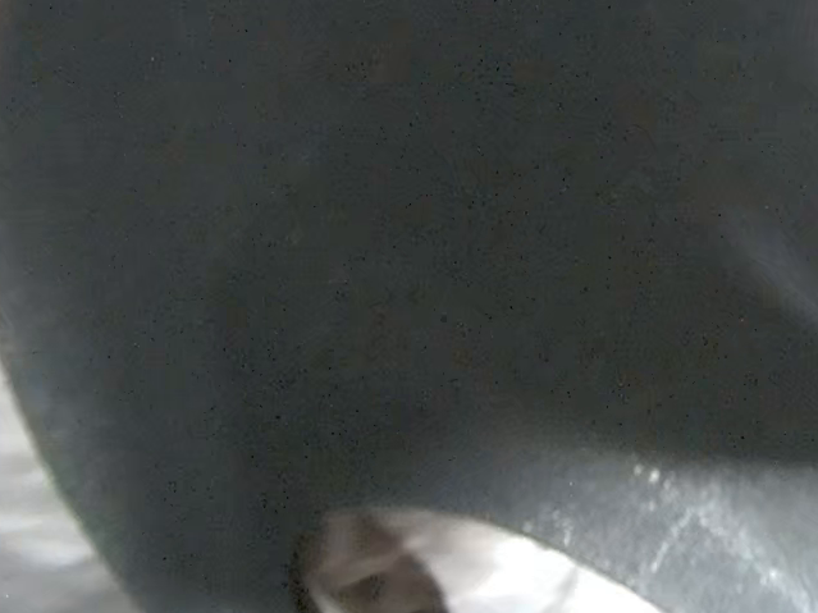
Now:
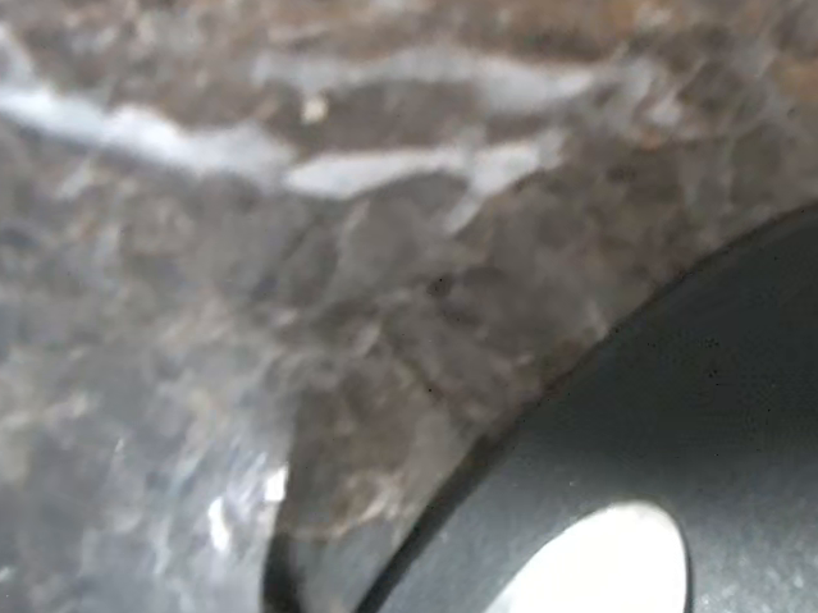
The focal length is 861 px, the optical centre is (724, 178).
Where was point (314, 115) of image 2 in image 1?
out of view
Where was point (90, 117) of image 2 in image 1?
out of view
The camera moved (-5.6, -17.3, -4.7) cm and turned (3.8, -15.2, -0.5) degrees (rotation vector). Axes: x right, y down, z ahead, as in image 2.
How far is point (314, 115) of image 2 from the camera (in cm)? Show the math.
In image 1: out of view, so can't triangulate
Depth ≈ 8.6 cm
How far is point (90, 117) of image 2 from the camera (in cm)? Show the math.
In image 1: out of view, so can't triangulate
Depth ≈ 8.4 cm
